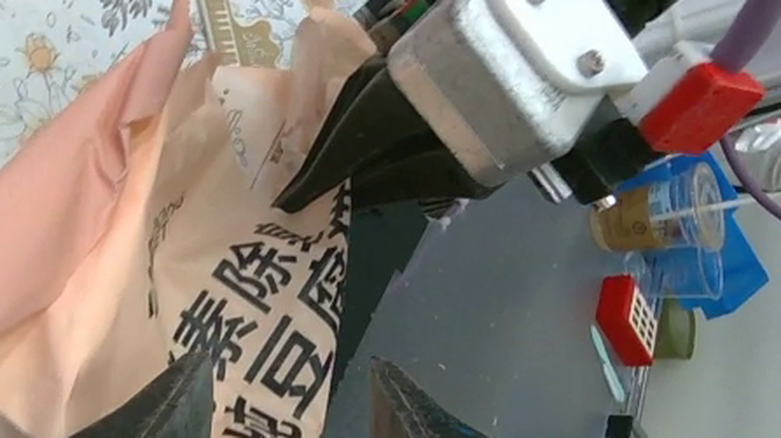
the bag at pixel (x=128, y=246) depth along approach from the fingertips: 3.1 cm.
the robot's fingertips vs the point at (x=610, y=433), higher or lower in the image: Higher.
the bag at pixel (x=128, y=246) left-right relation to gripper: Left.
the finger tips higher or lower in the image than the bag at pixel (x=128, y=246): Lower.
